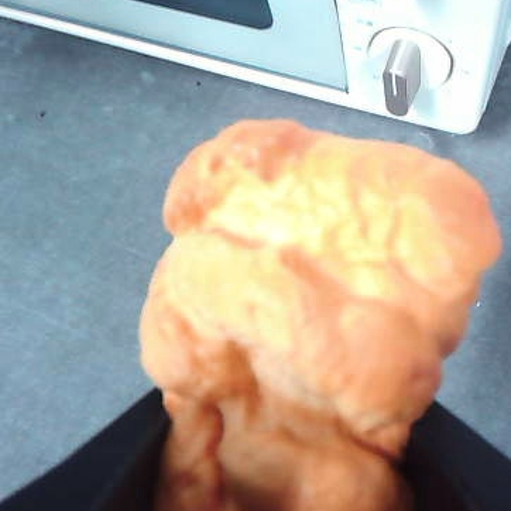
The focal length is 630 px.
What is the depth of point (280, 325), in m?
0.083
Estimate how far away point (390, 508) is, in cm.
8.3
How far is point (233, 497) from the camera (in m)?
0.085
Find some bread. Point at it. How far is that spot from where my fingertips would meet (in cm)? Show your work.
Where the fingertips would meet: at (287, 389), depth ≈ 12.3 cm
Bread: at (307, 325), depth ≈ 8.3 cm
Ahead = object depth - fingertip depth = 8.3 - 12.3 = -4.0 cm
Right of the fingertips ≈ 0.2 cm
Down from the fingertips ≈ -1.8 cm
Straight-line distance = √(ahead² + right² + down²) = √((-4.0)² + 0.2² + (-1.8)²) = 4.4 cm
